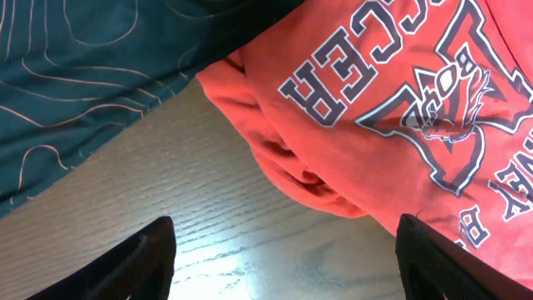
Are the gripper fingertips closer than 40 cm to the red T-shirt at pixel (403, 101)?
yes
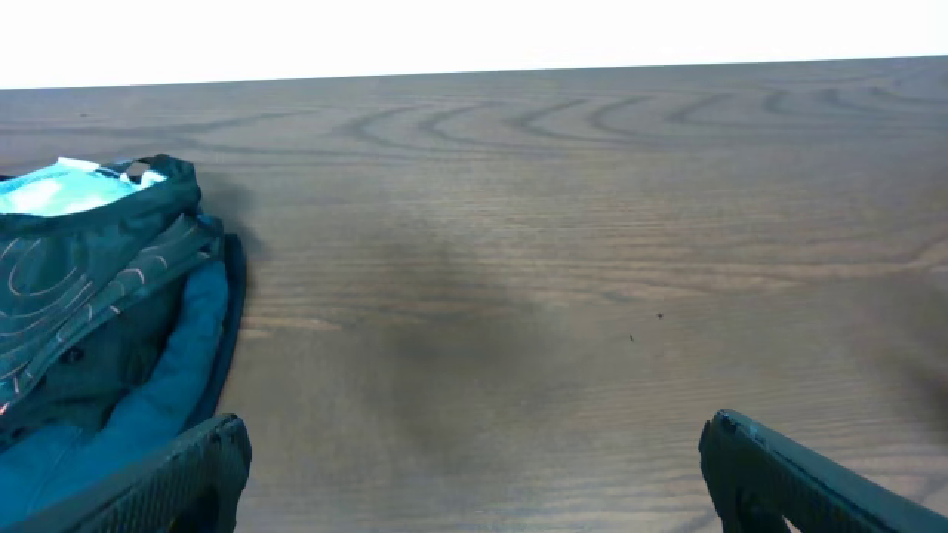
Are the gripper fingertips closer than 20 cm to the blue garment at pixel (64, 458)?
no
